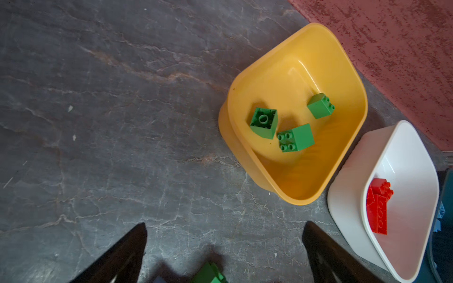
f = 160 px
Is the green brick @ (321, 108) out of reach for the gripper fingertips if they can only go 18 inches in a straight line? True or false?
false

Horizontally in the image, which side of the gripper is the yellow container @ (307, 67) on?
right

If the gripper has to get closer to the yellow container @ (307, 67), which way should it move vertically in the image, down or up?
up

